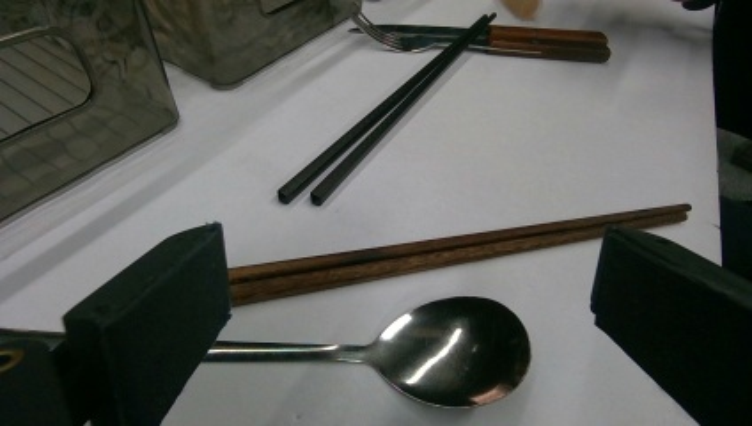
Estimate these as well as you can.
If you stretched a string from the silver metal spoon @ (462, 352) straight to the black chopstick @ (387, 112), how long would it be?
~14.0 centimetres.

